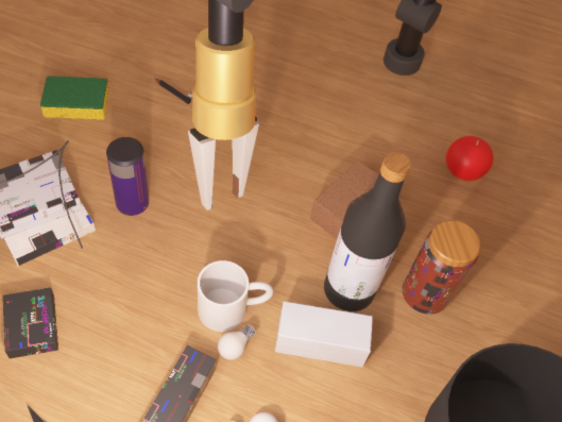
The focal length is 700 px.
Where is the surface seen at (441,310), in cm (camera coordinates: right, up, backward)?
(23.0, -14.4, -102.4)

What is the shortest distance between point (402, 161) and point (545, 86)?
64.5cm

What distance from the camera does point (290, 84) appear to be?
126.0 centimetres

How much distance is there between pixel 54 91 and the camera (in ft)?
3.802

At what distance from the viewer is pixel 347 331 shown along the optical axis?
93.7 cm

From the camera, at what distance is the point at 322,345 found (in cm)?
93.3

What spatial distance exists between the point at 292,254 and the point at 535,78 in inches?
23.71

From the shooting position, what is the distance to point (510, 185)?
46.31 inches

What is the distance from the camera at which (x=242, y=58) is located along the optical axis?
0.789m

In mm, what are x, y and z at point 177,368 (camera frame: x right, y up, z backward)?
(-135, -206, -904)

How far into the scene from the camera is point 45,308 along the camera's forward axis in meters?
0.943

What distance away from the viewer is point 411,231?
43.59 inches

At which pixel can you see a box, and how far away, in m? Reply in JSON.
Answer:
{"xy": [30, 323], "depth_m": 0.929}

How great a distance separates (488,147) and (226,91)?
1.668 ft

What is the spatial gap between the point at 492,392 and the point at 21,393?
0.633 m

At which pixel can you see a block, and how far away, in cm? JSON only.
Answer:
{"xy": [324, 334], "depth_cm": 93.1}
